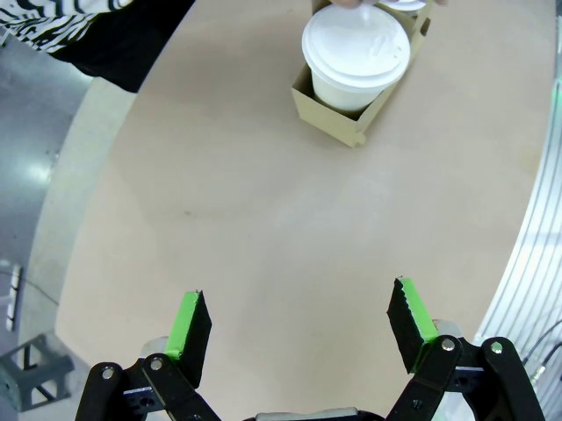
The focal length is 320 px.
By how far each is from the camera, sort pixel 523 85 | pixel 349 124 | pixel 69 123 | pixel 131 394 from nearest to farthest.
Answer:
pixel 131 394 → pixel 349 124 → pixel 523 85 → pixel 69 123

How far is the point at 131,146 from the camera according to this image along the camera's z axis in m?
0.443

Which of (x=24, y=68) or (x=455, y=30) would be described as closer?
(x=455, y=30)

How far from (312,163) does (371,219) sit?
0.104m

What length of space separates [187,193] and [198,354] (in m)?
0.337

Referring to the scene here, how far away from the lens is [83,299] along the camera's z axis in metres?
0.445

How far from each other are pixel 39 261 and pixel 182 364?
205.3 centimetres

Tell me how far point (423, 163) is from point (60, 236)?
72.94 inches

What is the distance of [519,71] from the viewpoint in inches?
14.31

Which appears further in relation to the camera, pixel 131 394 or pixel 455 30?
pixel 455 30

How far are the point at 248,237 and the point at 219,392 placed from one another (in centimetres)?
23.0

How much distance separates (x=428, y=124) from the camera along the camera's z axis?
1.255ft

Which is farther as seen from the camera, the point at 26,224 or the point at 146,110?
the point at 26,224

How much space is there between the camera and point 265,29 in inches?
16.64

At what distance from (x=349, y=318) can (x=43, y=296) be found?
6.438 feet

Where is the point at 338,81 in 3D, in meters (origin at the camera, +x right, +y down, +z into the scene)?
(0.046, -0.107, 0.237)

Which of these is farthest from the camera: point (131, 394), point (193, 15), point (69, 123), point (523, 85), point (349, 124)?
point (69, 123)

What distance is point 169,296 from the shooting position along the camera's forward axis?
1.380 ft

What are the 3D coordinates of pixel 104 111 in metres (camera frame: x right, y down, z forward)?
(-0.966, -0.568, 1.505)

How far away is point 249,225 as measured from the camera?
409 millimetres

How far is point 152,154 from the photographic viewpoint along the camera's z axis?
436mm

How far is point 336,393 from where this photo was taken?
37.9cm

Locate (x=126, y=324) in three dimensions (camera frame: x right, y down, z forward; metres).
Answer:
(-0.235, 0.167, 0.429)
